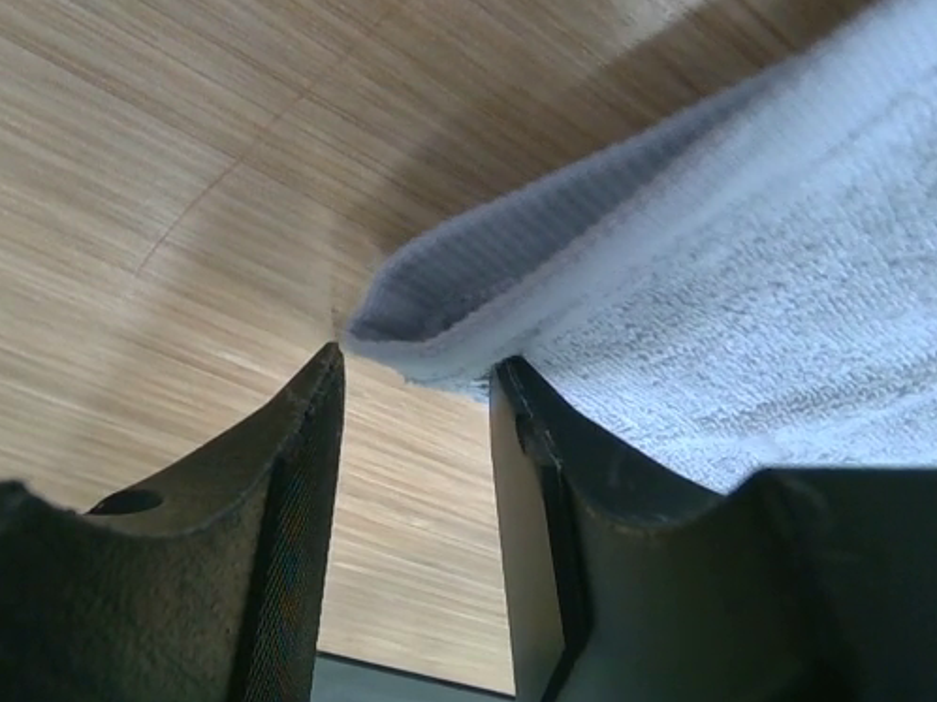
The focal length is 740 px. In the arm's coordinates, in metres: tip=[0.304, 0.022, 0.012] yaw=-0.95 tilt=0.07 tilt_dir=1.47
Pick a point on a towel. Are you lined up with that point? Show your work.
Towel: at (789, 277)
Where the gripper would land: (421, 361)
Offset right in the image ~ 0.062 m
Offset up in the image ~ 0.032 m
Image right, in the arm's axes = (cos(yaw), sin(yaw)) = (cos(-0.95), sin(-0.95)) = (0.582, -0.813)
Image up, in the arm's axes = (-sin(yaw), cos(yaw)) = (0.813, 0.582)
Move = offset right * image right + offset up * image up = 0.062 * (0.582, -0.813) + 0.032 * (0.813, 0.582) = (0.062, -0.032) m
New position = tip + move = (0.304, 0.022) + (0.062, -0.032) = (0.366, -0.010) m
Length of the move = sqrt(0.062**2 + (-0.032)**2) = 0.070 m
Lined up (within 0.02 m)? 0.070 >= 0.02, so no
